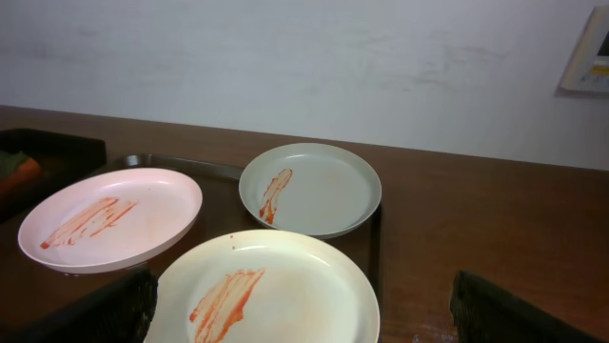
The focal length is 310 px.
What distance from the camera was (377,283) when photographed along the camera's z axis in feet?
0.995

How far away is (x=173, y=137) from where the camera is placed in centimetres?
60.6

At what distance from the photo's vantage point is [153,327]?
0.243 metres

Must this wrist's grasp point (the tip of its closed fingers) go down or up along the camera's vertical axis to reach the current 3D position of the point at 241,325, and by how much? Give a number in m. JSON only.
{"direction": "down", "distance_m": 0.098}

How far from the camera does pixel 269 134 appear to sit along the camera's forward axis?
2.119 ft

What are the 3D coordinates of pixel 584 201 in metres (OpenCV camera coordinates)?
(0.441, 0.049, 0.476)

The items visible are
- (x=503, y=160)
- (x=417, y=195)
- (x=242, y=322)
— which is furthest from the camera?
(x=503, y=160)

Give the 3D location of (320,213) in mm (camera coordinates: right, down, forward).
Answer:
(24, 56, 398)

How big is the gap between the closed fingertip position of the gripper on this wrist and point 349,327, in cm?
19.5

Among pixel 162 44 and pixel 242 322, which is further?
pixel 162 44

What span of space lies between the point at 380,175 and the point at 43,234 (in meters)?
0.460

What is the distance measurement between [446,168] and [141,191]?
49.9cm

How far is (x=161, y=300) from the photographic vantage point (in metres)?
0.263

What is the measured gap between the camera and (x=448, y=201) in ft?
1.496

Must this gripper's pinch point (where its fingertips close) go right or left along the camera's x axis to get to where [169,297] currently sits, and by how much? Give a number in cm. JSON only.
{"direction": "left", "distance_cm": 11.5}

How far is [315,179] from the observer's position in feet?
1.493

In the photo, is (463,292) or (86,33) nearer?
(463,292)

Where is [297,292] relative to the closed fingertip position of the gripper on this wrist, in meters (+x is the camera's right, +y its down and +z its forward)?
(-0.004, 0.080, 0.197)

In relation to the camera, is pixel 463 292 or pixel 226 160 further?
pixel 226 160

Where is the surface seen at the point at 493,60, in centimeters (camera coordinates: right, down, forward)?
(32.4, -18.6, 51.8)

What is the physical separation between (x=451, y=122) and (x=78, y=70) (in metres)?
0.768

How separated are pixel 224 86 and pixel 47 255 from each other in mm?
409

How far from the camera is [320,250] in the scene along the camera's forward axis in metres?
0.323

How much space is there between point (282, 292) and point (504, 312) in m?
0.245

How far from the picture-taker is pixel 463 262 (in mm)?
348

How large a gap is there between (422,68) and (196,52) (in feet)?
1.382

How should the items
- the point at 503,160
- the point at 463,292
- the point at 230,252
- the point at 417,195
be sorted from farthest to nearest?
1. the point at 503,160
2. the point at 417,195
3. the point at 230,252
4. the point at 463,292
